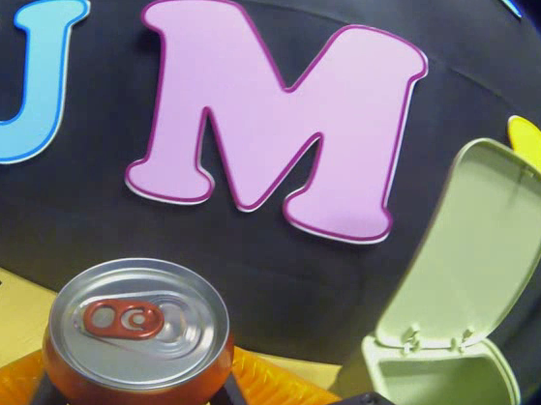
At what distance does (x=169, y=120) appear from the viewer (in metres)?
0.35

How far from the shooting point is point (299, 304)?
1.576ft

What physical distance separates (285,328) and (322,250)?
0.19 metres

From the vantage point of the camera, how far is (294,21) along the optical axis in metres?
0.32

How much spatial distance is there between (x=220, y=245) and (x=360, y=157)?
0.24 m

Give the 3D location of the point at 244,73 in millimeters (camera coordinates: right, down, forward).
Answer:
(-17, -167, 336)

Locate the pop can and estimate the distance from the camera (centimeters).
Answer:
(138,350), 7.4 centimeters

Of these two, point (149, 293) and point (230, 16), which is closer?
point (149, 293)

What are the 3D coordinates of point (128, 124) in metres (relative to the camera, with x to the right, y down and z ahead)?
(-0.173, -0.116, 0.353)

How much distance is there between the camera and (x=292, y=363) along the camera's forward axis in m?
0.58

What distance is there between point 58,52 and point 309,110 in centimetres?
33.2

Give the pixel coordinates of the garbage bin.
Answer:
(443,389)

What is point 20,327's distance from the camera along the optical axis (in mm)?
403

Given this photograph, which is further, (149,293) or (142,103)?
(142,103)

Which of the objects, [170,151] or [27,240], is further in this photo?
[27,240]

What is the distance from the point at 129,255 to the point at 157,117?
257 millimetres

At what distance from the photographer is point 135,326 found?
0.08 metres

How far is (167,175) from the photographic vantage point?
381mm

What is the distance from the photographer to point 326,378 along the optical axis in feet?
1.79
